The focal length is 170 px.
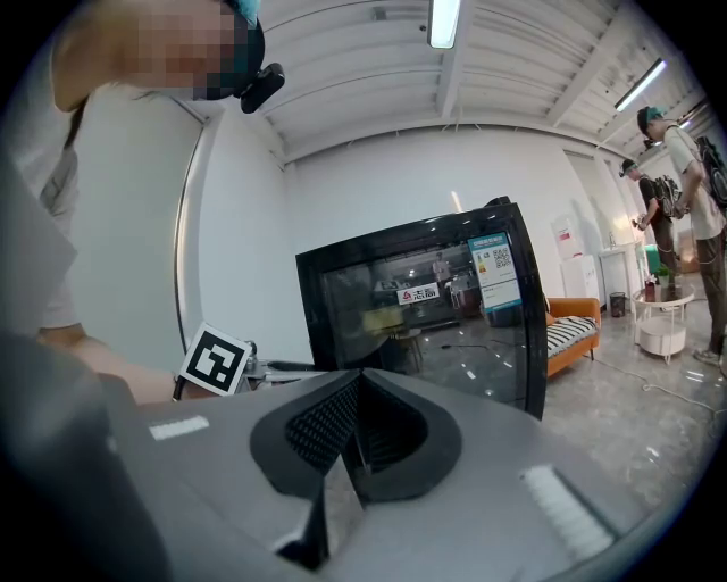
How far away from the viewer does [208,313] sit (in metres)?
0.693

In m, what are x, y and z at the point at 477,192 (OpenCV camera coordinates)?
(1.190, -0.951, 1.433)

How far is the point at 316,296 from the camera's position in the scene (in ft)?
0.888

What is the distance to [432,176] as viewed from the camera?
1.524m

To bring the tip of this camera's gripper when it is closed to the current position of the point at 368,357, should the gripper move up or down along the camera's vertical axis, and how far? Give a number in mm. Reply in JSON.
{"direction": "down", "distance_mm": 60}

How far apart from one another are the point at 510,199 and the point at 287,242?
2386 millimetres

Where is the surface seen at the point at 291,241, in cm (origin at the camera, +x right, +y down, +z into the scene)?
(-73.8, -46.7, 171.3)

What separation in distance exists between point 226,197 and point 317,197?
1.009 meters

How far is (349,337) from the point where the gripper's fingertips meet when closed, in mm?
161

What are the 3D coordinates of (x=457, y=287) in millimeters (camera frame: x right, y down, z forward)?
(140, 2, 231)

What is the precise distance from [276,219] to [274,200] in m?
0.212

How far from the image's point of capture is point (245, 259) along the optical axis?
3.407ft

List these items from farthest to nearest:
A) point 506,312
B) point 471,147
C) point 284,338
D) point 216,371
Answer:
point 471,147 > point 284,338 > point 506,312 > point 216,371

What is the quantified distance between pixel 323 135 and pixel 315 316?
7.342 feet

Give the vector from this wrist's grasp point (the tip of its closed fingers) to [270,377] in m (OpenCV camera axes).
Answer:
(-0.100, 0.056, 0.069)

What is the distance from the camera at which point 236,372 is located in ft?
0.496

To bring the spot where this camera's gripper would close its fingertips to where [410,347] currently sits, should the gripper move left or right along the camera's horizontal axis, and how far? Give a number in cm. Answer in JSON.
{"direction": "right", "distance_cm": 8.2}

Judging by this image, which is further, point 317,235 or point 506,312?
point 317,235

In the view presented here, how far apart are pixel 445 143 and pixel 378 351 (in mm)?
2316

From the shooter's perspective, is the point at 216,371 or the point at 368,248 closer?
the point at 216,371

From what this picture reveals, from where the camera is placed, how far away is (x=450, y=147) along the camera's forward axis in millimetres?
1494

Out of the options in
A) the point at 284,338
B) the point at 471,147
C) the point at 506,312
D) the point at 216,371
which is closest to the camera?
the point at 216,371

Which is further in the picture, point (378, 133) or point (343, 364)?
point (378, 133)

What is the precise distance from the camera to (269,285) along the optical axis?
1.242 m

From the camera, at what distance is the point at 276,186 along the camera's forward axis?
5.119 feet

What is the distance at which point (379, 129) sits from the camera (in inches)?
59.20

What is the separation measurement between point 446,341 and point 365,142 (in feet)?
7.449
